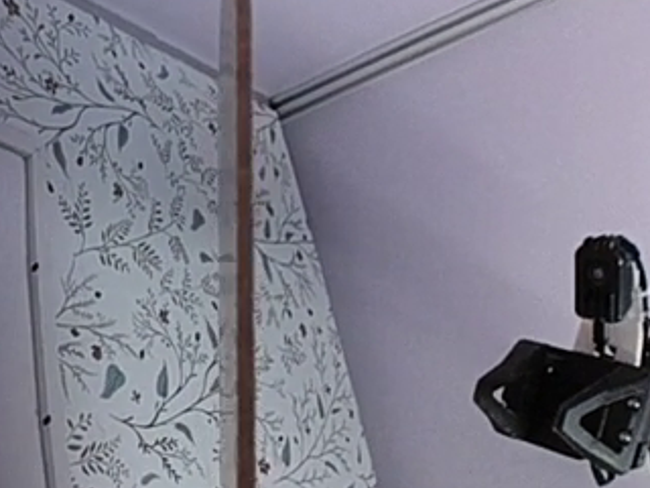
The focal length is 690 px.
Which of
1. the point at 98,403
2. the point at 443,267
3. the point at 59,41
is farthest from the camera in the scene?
the point at 443,267

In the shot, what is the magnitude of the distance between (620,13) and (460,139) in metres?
0.28

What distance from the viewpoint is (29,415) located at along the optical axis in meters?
0.41

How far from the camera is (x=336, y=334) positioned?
0.89 metres

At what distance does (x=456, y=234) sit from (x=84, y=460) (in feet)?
1.96

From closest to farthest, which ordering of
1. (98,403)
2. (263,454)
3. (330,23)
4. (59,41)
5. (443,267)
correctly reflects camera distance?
(98,403) < (59,41) < (263,454) < (330,23) < (443,267)

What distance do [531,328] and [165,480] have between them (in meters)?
0.52

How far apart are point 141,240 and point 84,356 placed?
137 millimetres

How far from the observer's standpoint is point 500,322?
2.851ft

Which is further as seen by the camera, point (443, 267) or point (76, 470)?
point (443, 267)

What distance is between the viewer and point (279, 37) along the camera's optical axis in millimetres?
837

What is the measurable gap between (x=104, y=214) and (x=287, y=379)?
0.29m

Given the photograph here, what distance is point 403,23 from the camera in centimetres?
90.1

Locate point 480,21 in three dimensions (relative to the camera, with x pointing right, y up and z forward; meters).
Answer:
(0.218, 0.300, 0.902)

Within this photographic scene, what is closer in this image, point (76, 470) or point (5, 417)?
point (5, 417)

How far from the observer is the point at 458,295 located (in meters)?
0.89

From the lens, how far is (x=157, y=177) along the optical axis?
0.63 m

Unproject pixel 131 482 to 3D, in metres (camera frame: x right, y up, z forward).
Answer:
(-0.136, -0.174, 0.467)

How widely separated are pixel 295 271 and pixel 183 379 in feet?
0.97

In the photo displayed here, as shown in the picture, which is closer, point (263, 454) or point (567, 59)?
point (263, 454)

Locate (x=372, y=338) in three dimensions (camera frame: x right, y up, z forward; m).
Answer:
(0.065, -0.127, 0.927)

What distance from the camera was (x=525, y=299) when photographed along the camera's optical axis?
0.86 meters

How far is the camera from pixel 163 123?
26.50 inches
